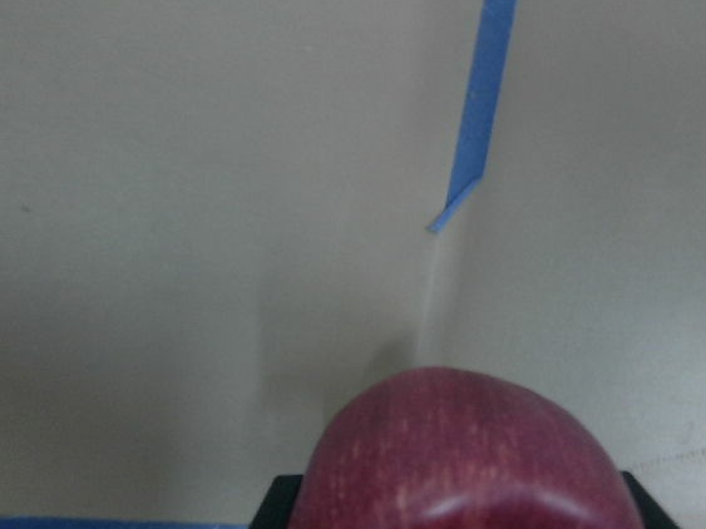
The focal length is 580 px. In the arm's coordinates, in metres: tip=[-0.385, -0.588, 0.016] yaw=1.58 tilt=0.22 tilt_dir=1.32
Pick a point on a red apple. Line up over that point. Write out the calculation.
Red apple: at (449, 475)
Where the gripper would land: (436, 468)
Offset right in the picture ~ -0.010 m, after correcting for the viewing angle (in raw pixels, the point is right of the landing spot)
Offset up in the picture ~ 0.023 m
Picture right, in the arm's axes = (cos(yaw), sin(yaw)) = (cos(1.58), sin(1.58)) = (-0.009, 1.000)
Picture up, in the arm's axes = (-sin(yaw), cos(yaw)) = (-1.000, -0.009)
Move = offset right * picture right + offset up * picture up = -0.010 * (-0.009, 1.000) + 0.023 * (-1.000, -0.009) = (-0.023, -0.010) m
Goal = tip + move = (-0.385, -0.588) + (-0.023, -0.010) = (-0.408, -0.598) m
Distance to move = sqrt((-0.023)**2 + (-0.010)**2) = 0.025 m
Lined up already (within 0.02 m)? 0.025 >= 0.02, so no
